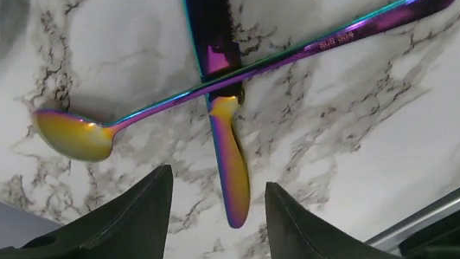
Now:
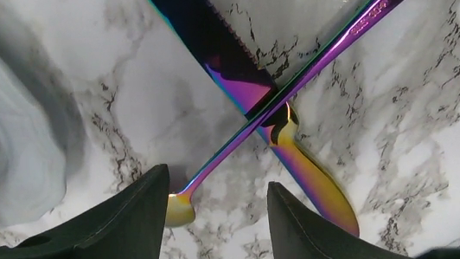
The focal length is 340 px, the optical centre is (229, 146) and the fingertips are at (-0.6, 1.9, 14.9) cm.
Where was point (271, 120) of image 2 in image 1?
[221, 92]
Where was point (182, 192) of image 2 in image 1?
[108, 128]
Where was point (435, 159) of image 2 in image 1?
[328, 176]
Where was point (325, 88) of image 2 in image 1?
[276, 83]
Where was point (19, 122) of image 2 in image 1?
out of view
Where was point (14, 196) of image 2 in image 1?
out of view
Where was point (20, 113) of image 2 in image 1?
out of view
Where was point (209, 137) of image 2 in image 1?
[156, 84]
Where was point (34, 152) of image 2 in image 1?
out of view
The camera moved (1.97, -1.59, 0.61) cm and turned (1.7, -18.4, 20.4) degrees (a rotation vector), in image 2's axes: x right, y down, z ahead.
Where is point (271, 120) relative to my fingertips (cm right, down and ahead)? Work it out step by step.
Match in image 1: (221, 92)
Lens distortion: small
Without the rotation = (221, 92) rotated by (-1.7, 18.4, -20.4) degrees = (313, 87)
Disparity in x = 313 - 271 = 42 px
Pixels from centre = 313 - 229 = 84 px
Depth = (focal length · move right - pixels from centre · move ahead) / disparity = (340 · 1.97 - 84 · 0.61) / 42 = (669.8 - 51.24) / 42 = 618.56 / 42 = 14.7 cm
Right of the camera = (x - centre x) · depth / focal length = (271 - 229) · 14.7 / 340 = 1.8 cm
Down from the camera = (y - centre y) · depth / focal length = (120 - 146) · 14.7 / 340 = -1.1 cm
Offset = (right, down, depth) - fingertips = (1.8, -1.1, 14.7) - (-0.6, 1.9, 14.9) = (2.4, -3.0, -0.2) cm
Would the fingertips close on that exact spot? no
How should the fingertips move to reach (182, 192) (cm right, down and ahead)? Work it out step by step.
Match in image 1: (108, 128)
Lens distortion: small
Without the rotation = (108, 128) rotated by (-1.7, 18.4, -20.4) degrees = (223, 161)
Disparity in x = 223 - 182 = 41 px
Pixels from centre = 223 - 229 = -6 px
Depth = (focal length · move right - pixels from centre · move ahead) / disparity = (340 · 1.97 - (-6) · 0.61) / 41 = (669.8 - (-3.66)) / 41 = 673.46 / 41 = 16.4 cm
Right of the camera = (x - centre x) · depth / focal length = (182 - 229) · 16.4 / 340 = -2.3 cm
Down from the camera = (y - centre y) · depth / focal length = (192 - 146) · 16.4 / 340 = 2.2 cm
Offset = (right, down, depth) - fingertips = (-2.3, 2.2, 16.4) - (-0.6, 1.9, 14.9) = (-1.7, 0.3, 1.5) cm
Would the fingertips close on that exact spot? maybe
